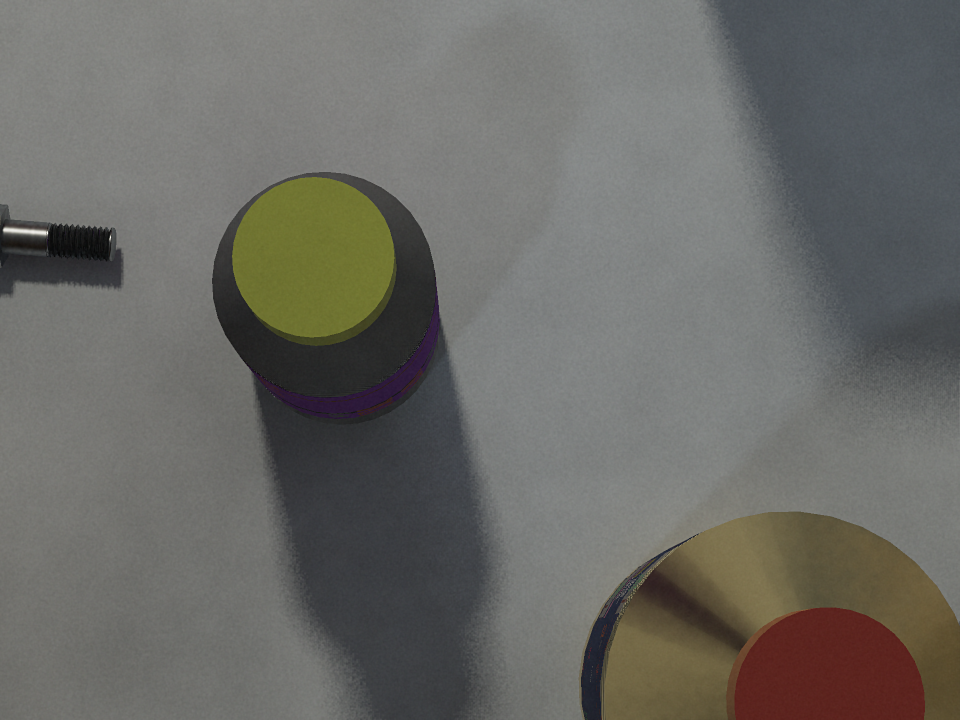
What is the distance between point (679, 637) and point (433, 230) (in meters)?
0.165

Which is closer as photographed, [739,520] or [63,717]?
[739,520]

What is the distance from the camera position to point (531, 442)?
1.845 feet

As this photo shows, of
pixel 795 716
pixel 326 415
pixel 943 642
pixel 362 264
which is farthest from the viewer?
pixel 326 415

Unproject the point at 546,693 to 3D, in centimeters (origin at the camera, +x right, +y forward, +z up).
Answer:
(1.5, 55.6, -7.4)

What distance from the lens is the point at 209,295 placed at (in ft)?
1.857

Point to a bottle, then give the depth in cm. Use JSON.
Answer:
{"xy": [329, 296], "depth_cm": 46.2}

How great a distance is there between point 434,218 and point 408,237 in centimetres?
8.1

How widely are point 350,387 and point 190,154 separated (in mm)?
102

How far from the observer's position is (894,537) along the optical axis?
56.0 centimetres

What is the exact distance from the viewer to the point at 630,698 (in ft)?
1.431

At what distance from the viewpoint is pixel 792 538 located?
43.8 centimetres

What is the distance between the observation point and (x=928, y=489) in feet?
1.842

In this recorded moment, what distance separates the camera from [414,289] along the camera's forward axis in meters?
0.486

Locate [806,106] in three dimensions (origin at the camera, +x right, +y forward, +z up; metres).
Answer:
(0.074, 0.571, 0.058)

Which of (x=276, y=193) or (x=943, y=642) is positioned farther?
(x=276, y=193)

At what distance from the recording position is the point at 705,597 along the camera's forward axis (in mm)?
430

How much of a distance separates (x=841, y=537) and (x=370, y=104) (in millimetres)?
182
